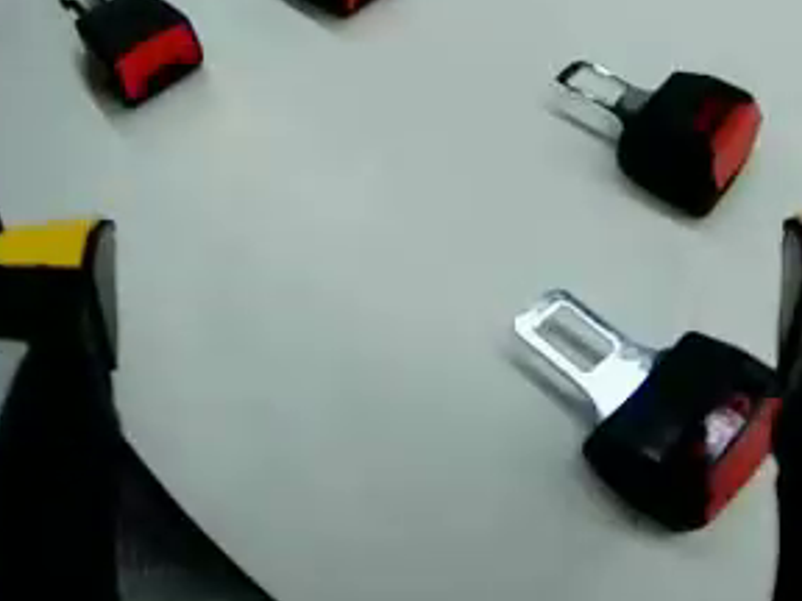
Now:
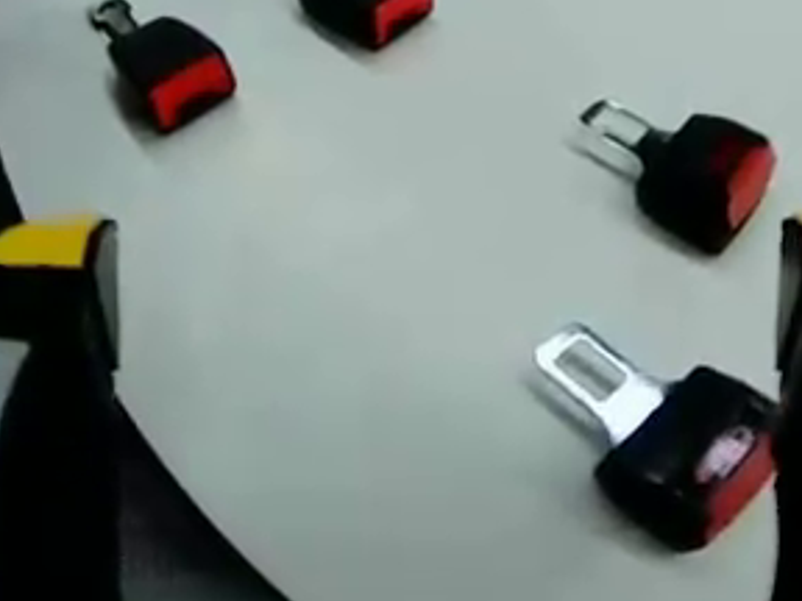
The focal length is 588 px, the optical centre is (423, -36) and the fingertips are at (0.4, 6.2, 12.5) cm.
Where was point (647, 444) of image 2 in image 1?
[637, 417]
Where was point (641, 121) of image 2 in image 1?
[619, 80]
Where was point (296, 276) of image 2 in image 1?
[267, 250]
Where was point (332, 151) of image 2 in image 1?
[302, 120]
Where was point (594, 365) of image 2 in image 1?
[578, 334]
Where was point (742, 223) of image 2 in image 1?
[728, 184]
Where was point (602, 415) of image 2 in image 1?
[588, 388]
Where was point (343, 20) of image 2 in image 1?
out of view
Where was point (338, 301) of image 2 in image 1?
[311, 275]
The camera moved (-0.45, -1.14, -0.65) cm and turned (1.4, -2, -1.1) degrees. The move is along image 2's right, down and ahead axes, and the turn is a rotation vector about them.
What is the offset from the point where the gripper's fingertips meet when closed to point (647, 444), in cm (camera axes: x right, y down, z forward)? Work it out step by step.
In image 1: (637, 417)
Lens distortion: too large to triangulate
Depth: about 11.0 cm
Right of the camera: about 6.0 cm
Down from the camera: about 13.0 cm
Offset = (right, down, depth) - fingertips = (6.0, 13.0, 11.0) - (0.4, 6.2, 12.5) = (5.6, 6.8, -1.5) cm
Is that point where the fingertips would close? no
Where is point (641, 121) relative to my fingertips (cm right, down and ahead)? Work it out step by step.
In image 1: (619, 80)
Lens distortion: too large to triangulate
Depth: about 24.6 cm
Right of the camera: about 9.9 cm
Down from the camera: about 7.1 cm
Offset = (right, down, depth) - fingertips = (9.9, 7.1, 24.6) - (0.4, 6.2, 12.5) = (9.5, 0.9, 12.1) cm
Is that point where the fingertips would close? no
